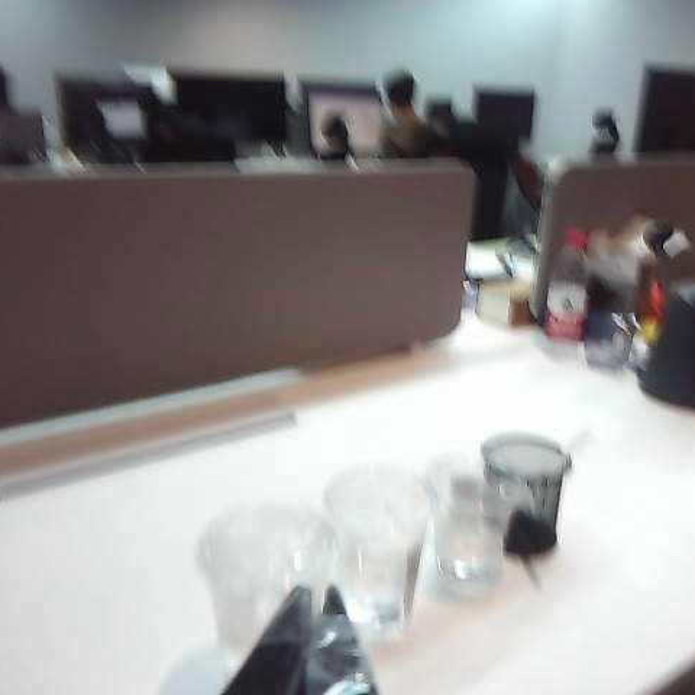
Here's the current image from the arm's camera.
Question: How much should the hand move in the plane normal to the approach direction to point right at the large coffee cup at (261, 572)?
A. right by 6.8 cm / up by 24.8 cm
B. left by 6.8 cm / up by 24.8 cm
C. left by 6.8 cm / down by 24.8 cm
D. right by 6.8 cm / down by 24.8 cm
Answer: C.

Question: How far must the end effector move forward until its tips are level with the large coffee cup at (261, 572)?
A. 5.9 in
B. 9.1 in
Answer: B.

